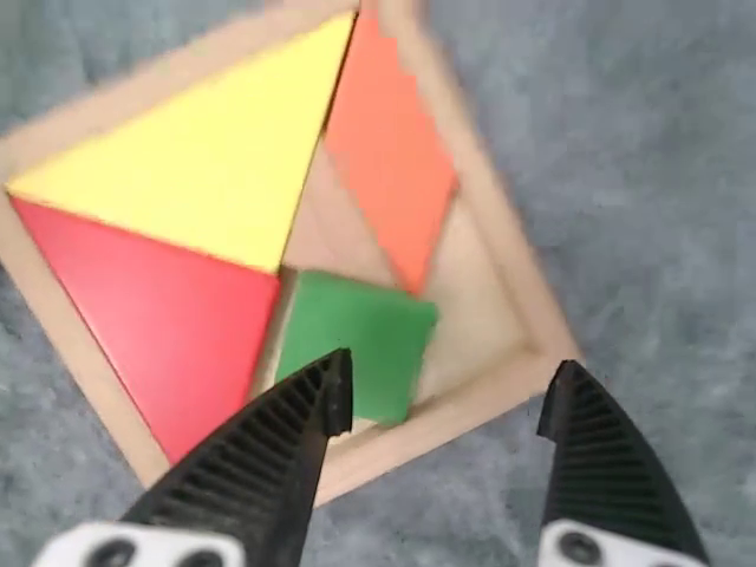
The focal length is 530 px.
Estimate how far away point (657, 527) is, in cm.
7.9
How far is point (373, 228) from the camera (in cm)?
14.1
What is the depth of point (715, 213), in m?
0.153
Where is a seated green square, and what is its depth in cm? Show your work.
Position in the image: (354, 337)
Edges: (283, 325), (419, 369)
Apparent span = sqrt((419 - 283)^2 + (369 - 325)^2) = 143 px
Actual span: about 3.9 cm
Depth = focal length * actual span / apparent span = 530 * 3.9 / 143 = 14.5 cm
